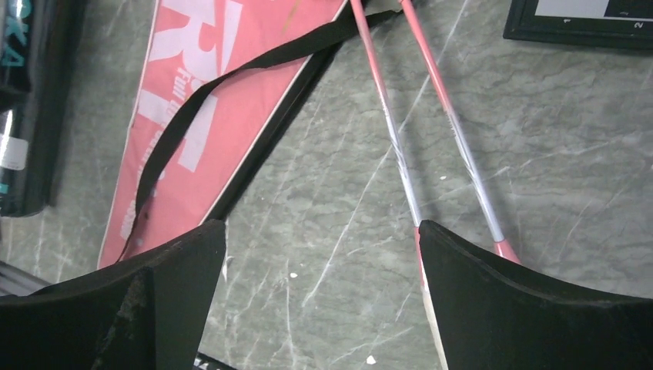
[request] Where does the bag at (212,96) sit laterally compared with the fingertips? No need to be exact.
[reply] For the bag at (212,96): 11 cm left.
[request] If I wanted my jaws lined up with the rackets at (396,142), how far would I slide sideways? No need to be exact.
[reply] It's 5 cm right.
[request] After a 7 cm push forward along its pointing axis, is the end effector still shy of the rackets at (396,142)?
[reply] Yes
